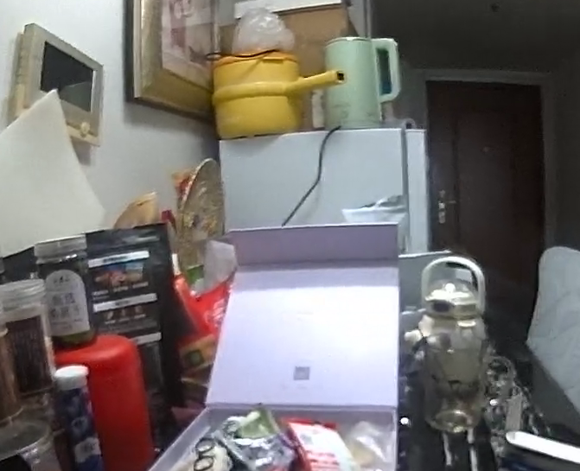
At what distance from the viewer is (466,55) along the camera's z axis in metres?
3.594

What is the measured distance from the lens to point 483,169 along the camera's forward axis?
3984 mm

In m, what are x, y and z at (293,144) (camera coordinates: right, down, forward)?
(0.007, -0.227, 1.314)

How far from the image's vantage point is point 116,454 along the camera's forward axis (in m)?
0.508

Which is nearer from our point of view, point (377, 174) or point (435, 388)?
point (435, 388)

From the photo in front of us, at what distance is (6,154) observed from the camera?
65.5 cm

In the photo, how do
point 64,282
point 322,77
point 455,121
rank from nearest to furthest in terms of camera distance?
point 64,282 → point 322,77 → point 455,121

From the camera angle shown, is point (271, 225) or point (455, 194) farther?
point (455, 194)

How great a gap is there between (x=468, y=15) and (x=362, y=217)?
2.287 m

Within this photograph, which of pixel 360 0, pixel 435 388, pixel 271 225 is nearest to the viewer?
pixel 435 388

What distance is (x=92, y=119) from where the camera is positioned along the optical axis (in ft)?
2.863

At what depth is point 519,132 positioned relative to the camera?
3891 mm

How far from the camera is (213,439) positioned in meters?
0.468

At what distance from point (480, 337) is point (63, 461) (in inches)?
22.19

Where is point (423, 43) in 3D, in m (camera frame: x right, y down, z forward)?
(0.858, -1.335, 3.371)

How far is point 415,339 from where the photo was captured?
2.479ft

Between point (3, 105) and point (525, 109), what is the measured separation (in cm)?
397.8

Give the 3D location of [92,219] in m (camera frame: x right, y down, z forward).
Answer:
(-0.327, -0.039, 0.848)

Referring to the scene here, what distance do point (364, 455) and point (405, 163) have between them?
2.986 ft

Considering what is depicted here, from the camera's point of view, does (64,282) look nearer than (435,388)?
Yes

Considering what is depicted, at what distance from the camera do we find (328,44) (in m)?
1.332

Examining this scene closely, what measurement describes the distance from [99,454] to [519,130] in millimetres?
4081

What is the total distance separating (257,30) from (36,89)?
25.88 inches
